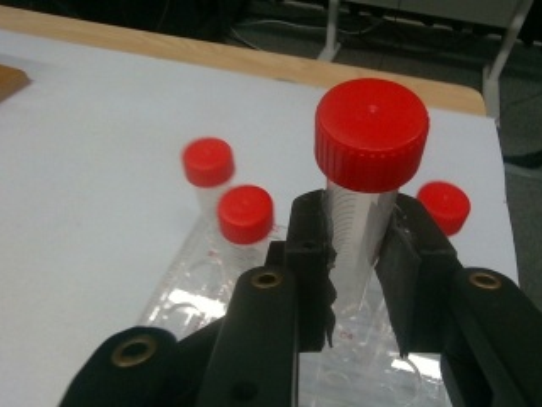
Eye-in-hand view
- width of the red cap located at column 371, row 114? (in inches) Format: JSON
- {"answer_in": 0.6}
